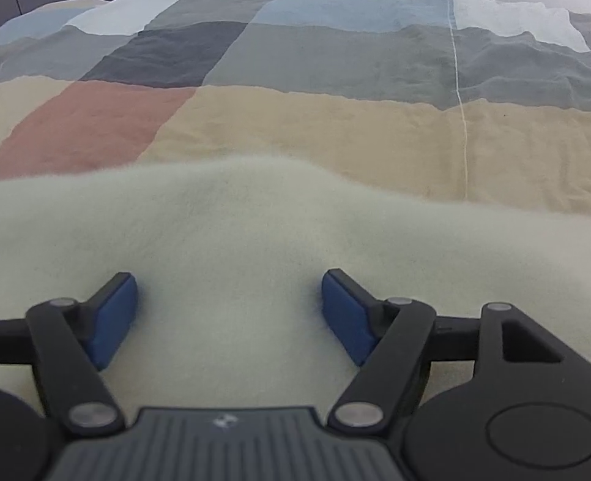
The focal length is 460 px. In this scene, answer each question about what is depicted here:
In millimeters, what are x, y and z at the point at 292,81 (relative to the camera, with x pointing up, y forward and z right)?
(143, 399, -1)

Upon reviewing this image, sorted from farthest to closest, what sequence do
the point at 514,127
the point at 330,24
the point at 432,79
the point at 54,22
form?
1. the point at 54,22
2. the point at 330,24
3. the point at 432,79
4. the point at 514,127

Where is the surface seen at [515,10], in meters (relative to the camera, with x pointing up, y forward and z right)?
(0.287, 0.501, 0.302)

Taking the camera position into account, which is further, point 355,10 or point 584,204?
point 355,10

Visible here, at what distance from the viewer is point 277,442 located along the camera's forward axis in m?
0.056

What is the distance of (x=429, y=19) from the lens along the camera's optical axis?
48.4cm

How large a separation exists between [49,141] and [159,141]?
11.6cm

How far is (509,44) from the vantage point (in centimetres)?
41.1

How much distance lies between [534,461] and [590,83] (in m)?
0.427

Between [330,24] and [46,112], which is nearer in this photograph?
[46,112]

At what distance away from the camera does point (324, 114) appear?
35.7 centimetres

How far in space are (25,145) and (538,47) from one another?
0.526m

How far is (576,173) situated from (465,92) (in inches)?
4.99

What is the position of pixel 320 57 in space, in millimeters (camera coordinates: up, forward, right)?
(180, 432, 29)

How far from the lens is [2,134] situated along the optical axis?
385 millimetres

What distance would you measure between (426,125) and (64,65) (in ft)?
1.469

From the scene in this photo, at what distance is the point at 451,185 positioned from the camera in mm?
288

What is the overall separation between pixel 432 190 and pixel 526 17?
371 millimetres

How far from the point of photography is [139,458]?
51mm

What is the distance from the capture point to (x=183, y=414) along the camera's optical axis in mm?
60

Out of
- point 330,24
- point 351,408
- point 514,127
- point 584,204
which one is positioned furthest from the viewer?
point 330,24

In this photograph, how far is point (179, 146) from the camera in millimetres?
332

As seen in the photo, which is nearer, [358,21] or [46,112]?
[46,112]
